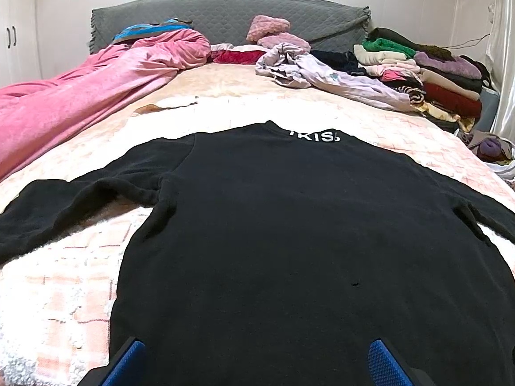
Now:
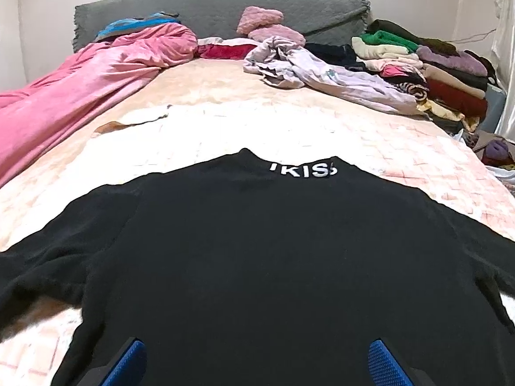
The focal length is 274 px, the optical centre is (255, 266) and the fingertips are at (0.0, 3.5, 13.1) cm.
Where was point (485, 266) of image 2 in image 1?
[461, 200]
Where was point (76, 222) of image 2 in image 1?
[139, 158]
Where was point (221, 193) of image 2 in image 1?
[255, 145]
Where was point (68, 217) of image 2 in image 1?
[130, 157]
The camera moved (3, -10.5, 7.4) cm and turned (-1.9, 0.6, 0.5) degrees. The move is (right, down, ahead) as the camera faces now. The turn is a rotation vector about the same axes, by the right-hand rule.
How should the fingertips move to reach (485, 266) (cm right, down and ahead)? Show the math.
In image 1: (461, 200)
Lens distortion: too large to triangulate
Estimated depth ≈ 22.1 cm
Right of the camera ≈ 25.1 cm
Down from the camera ≈ -0.1 cm
From the fingertips = (right, down, depth) − fingertips = (25.1, -0.1, 22.1) − (0.0, 3.5, 13.1) = (25.1, -3.6, 9.0) cm
Is that point where the fingertips would close? no
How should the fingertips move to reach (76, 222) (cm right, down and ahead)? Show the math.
In image 1: (139, 158)
Lens distortion: too large to triangulate
Estimated depth ≈ 23.5 cm
Right of the camera ≈ -18.6 cm
Down from the camera ≈ -4.6 cm
From the fingertips = (right, down, depth) − fingertips = (-18.6, -4.6, 23.5) − (0.0, 3.5, 13.1) = (-18.6, -8.1, 10.4) cm
Is that point where the fingertips would close? no
